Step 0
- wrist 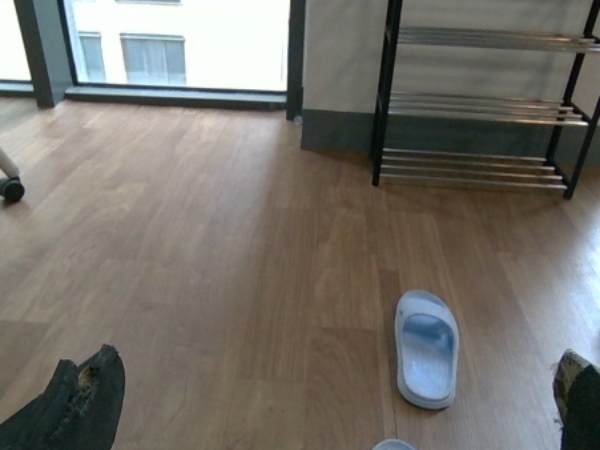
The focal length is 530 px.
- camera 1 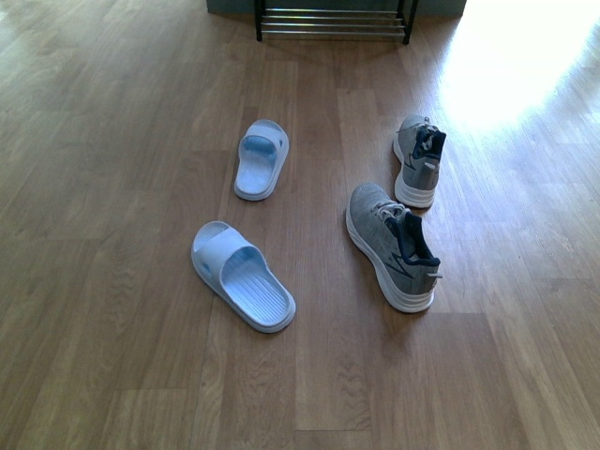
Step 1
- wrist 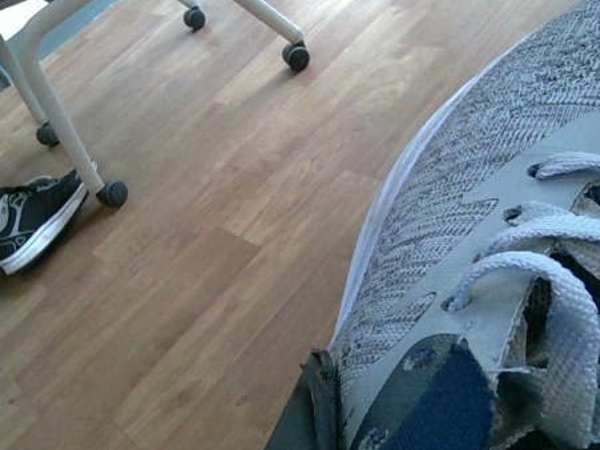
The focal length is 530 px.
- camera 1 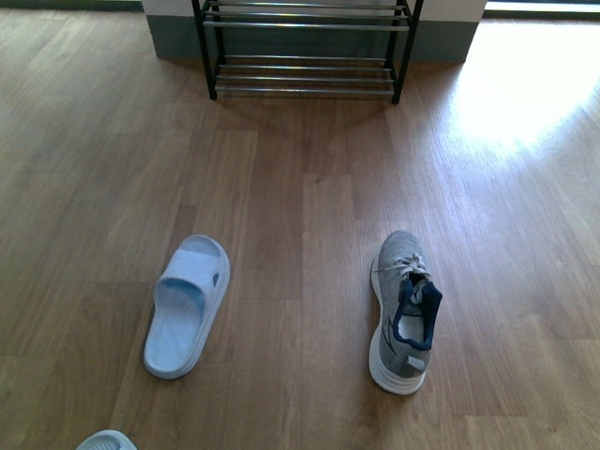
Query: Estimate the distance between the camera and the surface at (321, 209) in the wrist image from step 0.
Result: The distance from the camera to the surface at (321, 209) in the wrist image from step 0 is 1.230 m.
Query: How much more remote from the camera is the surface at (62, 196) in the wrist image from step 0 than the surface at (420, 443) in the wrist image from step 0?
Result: The depth gap between the surface at (420, 443) in the wrist image from step 0 and the farther surface at (62, 196) in the wrist image from step 0 is 0.587 m.
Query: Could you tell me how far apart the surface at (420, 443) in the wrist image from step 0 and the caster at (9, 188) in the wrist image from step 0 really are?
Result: The vector from the surface at (420, 443) in the wrist image from step 0 to the caster at (9, 188) in the wrist image from step 0 has a length of 1.059 m.
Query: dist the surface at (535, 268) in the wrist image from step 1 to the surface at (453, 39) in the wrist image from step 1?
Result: The straight-line distance between the surface at (535, 268) in the wrist image from step 1 and the surface at (453, 39) in the wrist image from step 1 is 1.067 m.
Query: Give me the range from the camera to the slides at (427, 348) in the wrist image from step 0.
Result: From where the picture was taken, the slides at (427, 348) in the wrist image from step 0 is about 0.807 m away.
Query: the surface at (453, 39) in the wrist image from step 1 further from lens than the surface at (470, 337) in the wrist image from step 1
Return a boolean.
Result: True
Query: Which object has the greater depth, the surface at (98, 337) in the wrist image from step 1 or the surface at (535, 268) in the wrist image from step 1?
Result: Checking the surface at (98, 337) in the wrist image from step 1 against the surface at (535, 268) in the wrist image from step 1, the farther from the camera turns out to be the surface at (98, 337) in the wrist image from step 1.
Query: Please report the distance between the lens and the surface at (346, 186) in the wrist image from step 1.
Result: The camera is separated from the surface at (346, 186) in the wrist image from step 1 by 0.873 m.
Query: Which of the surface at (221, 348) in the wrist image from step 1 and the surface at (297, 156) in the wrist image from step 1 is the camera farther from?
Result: Of the surface at (221, 348) in the wrist image from step 1 and the surface at (297, 156) in the wrist image from step 1, the one farther from the camera is the surface at (297, 156) in the wrist image from step 1.
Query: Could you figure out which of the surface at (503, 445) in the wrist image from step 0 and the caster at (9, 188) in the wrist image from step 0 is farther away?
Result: Looking at the surface at (503, 445) in the wrist image from step 0 and the caster at (9, 188) in the wrist image from step 0, the one further back is the caster at (9, 188) in the wrist image from step 0.
